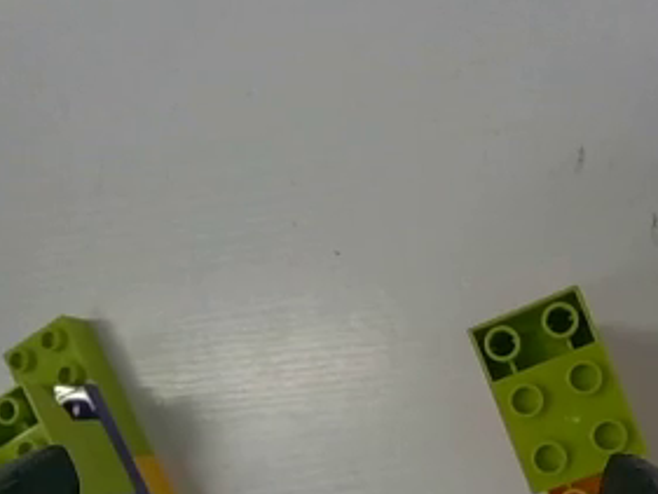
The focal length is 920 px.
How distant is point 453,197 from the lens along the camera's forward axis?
346 mm

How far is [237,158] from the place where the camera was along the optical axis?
0.373 m

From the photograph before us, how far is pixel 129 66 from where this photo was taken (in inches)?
15.51

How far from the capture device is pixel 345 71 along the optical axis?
36.7cm

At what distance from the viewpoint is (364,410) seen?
0.341 metres

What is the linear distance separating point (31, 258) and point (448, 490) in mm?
198

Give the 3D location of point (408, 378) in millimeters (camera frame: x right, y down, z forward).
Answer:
(30, 49, 339)

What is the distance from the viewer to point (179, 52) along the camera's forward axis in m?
0.389

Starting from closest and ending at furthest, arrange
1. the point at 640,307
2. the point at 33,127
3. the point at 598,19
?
1. the point at 640,307
2. the point at 598,19
3. the point at 33,127

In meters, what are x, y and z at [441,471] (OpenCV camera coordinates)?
(0.041, 0.082, 0.329)

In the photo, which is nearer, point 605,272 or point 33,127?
point 605,272

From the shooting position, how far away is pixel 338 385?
13.61 inches

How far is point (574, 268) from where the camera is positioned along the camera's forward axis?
0.329 m

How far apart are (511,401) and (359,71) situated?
0.174 meters

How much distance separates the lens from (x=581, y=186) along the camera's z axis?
1.095 feet

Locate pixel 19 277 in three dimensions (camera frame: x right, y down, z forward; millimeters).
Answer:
(-130, 13, 392)

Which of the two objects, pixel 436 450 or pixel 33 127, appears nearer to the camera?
pixel 436 450

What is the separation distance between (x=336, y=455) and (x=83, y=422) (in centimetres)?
9.3

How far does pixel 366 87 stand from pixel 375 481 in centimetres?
15.0

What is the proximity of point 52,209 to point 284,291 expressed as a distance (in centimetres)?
10.9

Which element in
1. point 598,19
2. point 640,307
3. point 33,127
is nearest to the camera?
point 640,307

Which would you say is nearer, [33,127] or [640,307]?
[640,307]

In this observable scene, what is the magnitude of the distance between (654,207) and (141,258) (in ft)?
0.653
